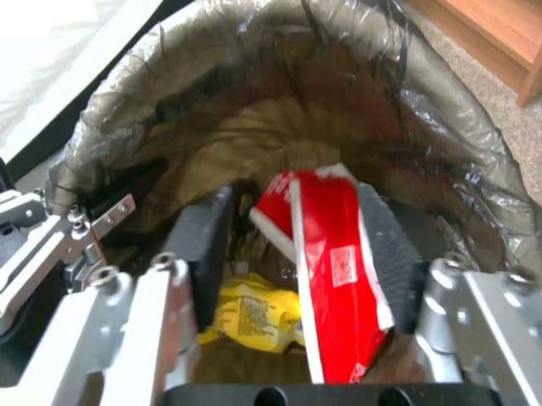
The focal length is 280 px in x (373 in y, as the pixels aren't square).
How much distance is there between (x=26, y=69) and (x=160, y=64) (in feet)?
1.455

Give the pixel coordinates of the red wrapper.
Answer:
(333, 270)

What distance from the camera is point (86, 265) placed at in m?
0.150

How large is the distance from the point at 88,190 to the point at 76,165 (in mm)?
12

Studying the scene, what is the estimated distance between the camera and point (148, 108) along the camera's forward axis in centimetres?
16.6

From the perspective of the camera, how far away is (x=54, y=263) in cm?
13.7

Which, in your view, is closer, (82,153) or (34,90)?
(82,153)

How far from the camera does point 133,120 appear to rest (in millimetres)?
163

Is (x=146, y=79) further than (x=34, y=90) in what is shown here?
No

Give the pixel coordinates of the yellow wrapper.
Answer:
(254,312)

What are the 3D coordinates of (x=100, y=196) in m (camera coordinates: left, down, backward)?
(0.102, -0.002, -0.163)

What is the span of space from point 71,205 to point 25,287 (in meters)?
0.041

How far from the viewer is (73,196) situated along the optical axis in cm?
15.3

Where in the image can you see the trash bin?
(446, 112)

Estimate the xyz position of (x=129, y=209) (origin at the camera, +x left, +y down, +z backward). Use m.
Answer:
(0.095, 0.004, -0.182)

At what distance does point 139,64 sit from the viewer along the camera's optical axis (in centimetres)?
15.2

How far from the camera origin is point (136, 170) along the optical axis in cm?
18.4

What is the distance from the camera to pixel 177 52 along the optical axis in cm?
15.9

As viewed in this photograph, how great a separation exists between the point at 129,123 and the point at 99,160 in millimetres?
23
